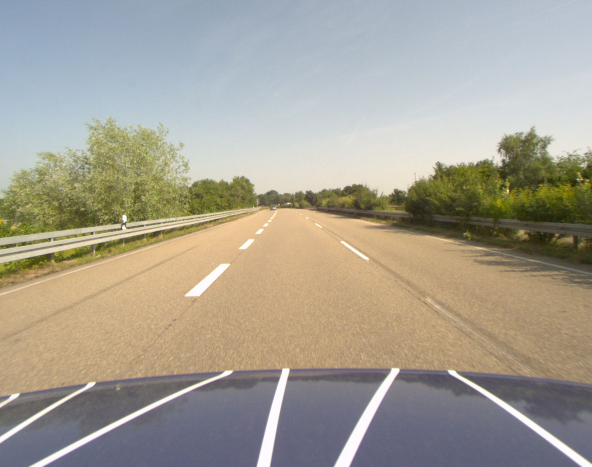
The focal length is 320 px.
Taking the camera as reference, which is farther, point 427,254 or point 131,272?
point 427,254

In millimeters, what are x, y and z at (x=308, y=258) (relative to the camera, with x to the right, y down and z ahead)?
(365, 733, 9797)

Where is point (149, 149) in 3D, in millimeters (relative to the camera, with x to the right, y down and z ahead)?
(-8848, -5076, 18882)

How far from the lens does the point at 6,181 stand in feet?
60.3

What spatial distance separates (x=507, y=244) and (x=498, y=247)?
1.22m

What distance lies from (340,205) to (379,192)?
1180cm

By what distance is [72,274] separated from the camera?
8.46m

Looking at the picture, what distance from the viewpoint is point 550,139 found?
1579 inches

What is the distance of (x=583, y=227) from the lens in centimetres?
866

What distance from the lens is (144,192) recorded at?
60.2ft

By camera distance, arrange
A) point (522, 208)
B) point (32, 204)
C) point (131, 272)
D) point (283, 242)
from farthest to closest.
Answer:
point (32, 204) > point (283, 242) > point (522, 208) > point (131, 272)

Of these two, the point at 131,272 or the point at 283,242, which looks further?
the point at 283,242

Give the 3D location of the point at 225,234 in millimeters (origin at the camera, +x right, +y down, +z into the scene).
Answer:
(-4174, -4, 18753)

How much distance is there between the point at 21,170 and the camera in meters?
16.6

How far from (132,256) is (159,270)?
10.8ft

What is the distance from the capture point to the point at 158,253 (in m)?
11.7

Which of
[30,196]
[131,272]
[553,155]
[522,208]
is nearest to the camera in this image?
[131,272]

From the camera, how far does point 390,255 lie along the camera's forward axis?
9938 millimetres

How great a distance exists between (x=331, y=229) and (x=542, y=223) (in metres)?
11.0

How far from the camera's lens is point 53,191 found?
1743cm

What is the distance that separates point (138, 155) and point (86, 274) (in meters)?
12.9

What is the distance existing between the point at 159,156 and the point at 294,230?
1165cm

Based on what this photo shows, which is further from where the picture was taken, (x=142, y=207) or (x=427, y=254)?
(x=142, y=207)
